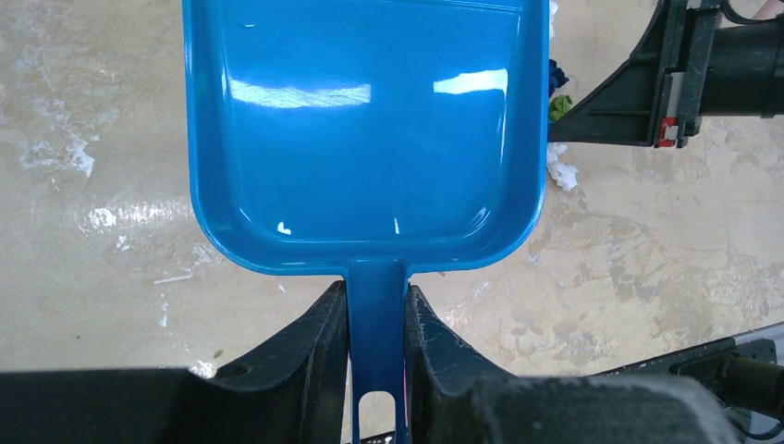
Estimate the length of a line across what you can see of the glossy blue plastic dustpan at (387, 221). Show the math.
True size: about 10.9 cm
Edges: (199, 221), (535, 221)
Apparent size = 535 - 199 = 336 px
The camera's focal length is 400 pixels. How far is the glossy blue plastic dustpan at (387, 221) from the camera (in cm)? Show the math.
Distance = focal length * true size / apparent size = 400 * 10.9 / 336 = 13.0 cm
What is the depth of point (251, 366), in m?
0.07
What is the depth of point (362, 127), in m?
0.14
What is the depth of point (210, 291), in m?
0.31
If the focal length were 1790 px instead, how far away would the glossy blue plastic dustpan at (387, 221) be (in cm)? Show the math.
Distance = focal length * true size / apparent size = 1790 * 10.9 / 336 = 58.1 cm
